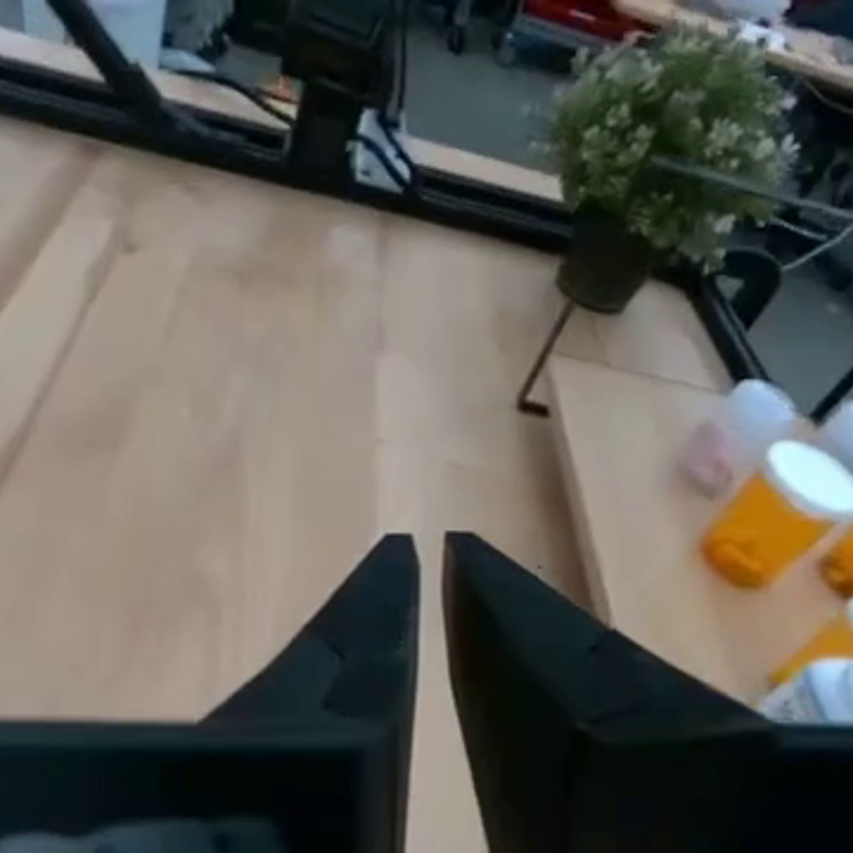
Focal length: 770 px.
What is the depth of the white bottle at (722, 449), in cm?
40.7
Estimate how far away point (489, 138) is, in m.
2.988
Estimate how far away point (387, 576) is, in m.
0.088
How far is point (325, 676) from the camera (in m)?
0.064
